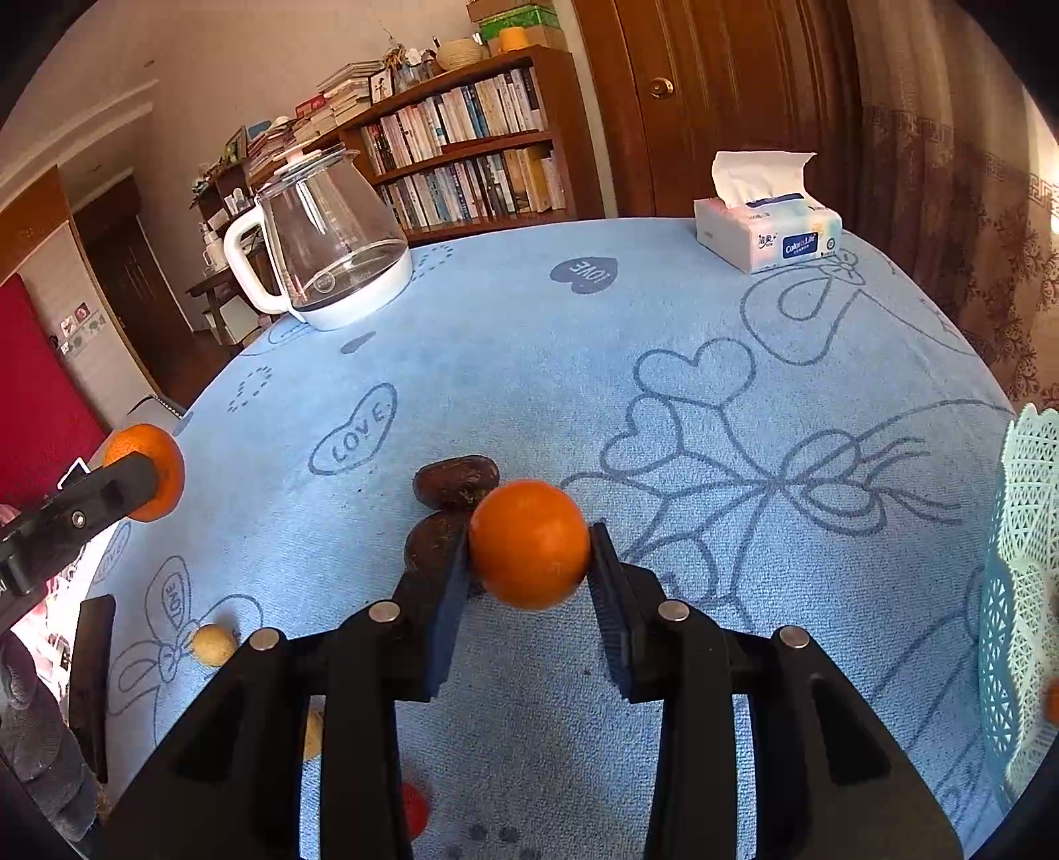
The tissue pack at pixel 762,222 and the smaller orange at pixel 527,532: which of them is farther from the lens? the tissue pack
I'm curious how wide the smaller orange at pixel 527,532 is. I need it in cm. 3.4 centimetres
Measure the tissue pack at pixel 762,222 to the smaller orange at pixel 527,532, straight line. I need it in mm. 324 millimetres
